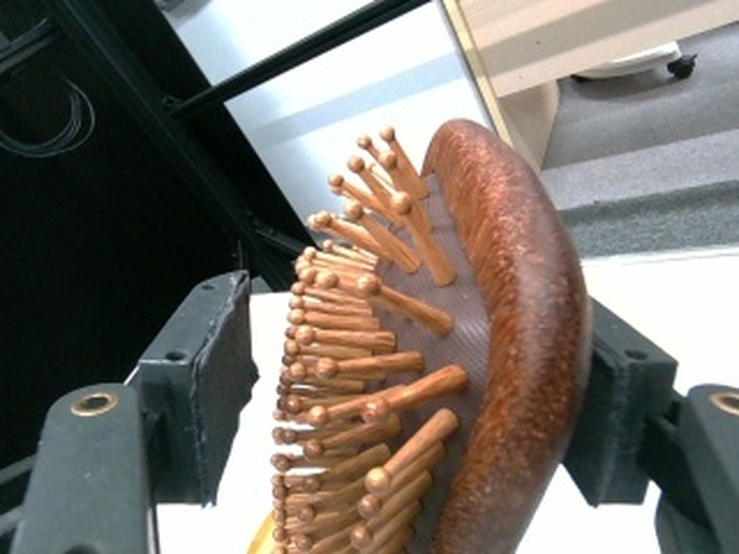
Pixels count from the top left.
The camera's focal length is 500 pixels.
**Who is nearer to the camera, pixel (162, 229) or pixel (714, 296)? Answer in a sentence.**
Of pixel (714, 296) and pixel (162, 229), the one nearer the lens is pixel (714, 296).

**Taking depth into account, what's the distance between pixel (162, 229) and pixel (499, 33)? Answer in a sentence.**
The vector from pixel (162, 229) to pixel (499, 33) has a length of 1.04 meters.

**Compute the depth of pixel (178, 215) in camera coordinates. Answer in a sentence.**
The range from the camera to pixel (178, 215) is 1.47 meters.

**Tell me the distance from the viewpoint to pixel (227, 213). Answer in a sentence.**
The depth of pixel (227, 213) is 1.43 meters.

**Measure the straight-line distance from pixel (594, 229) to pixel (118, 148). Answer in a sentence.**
The segment joining pixel (594, 229) and pixel (118, 148) has a length of 1.27 meters.

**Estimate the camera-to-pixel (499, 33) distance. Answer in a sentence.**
Relative to the camera, pixel (499, 33) sits at a depth of 1.18 meters.

